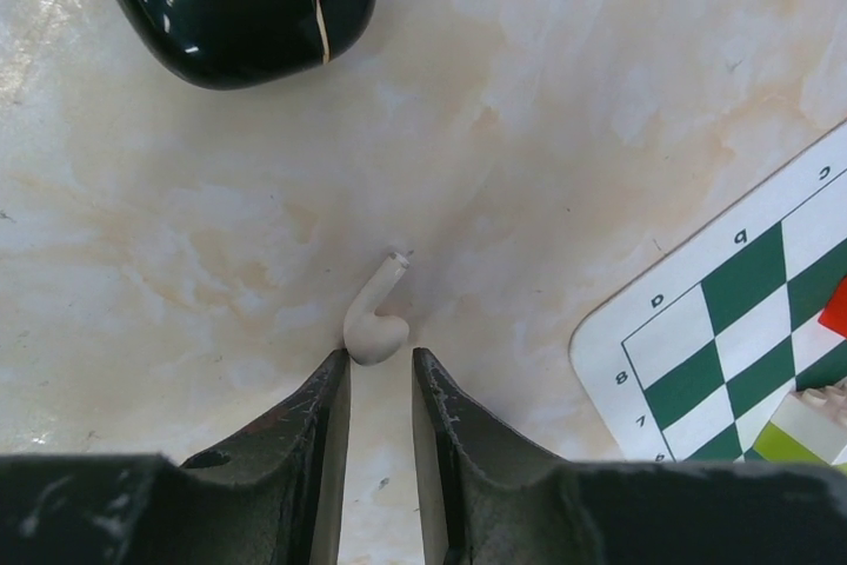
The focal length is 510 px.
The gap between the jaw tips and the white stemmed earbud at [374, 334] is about 0.6 cm.
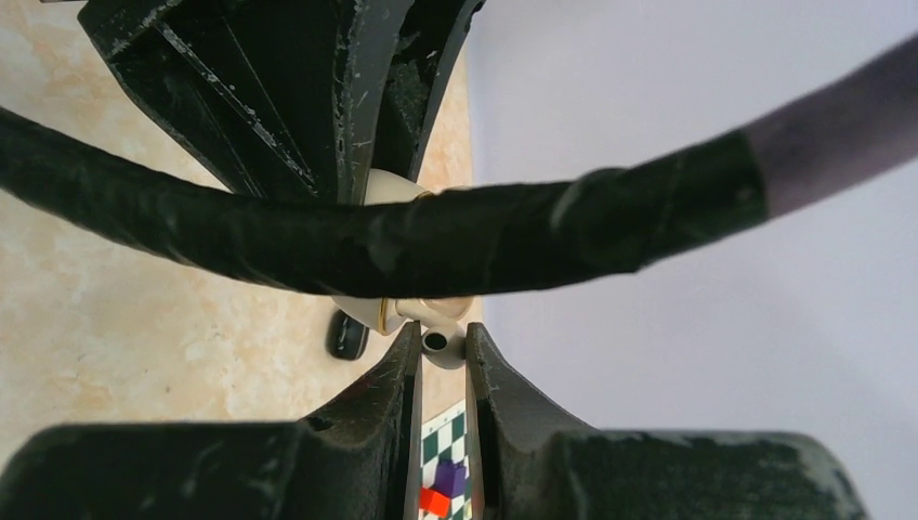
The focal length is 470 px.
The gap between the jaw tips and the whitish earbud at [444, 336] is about 1.1 cm.
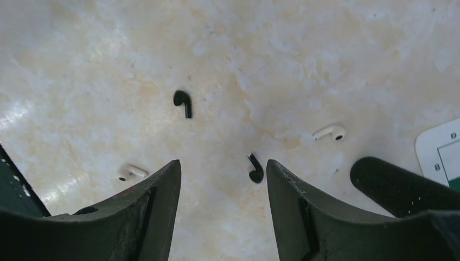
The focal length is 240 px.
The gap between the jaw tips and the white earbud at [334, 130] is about 14.5 cm.
